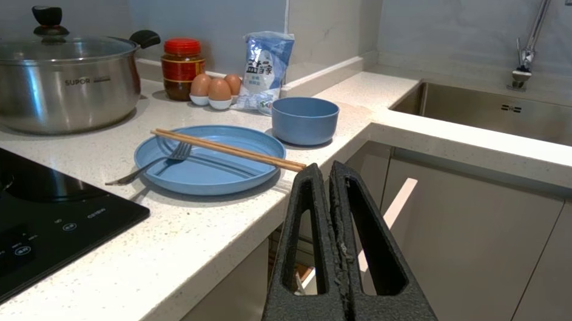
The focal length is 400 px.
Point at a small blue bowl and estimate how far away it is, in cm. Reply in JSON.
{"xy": [306, 120], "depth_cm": 61.5}
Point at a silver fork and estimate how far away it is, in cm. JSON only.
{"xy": [150, 166], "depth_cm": 49.9}
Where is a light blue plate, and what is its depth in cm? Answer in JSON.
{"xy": [208, 166], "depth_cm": 55.3}
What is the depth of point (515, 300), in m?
0.815
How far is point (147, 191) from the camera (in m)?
0.491
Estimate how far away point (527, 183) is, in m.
0.704
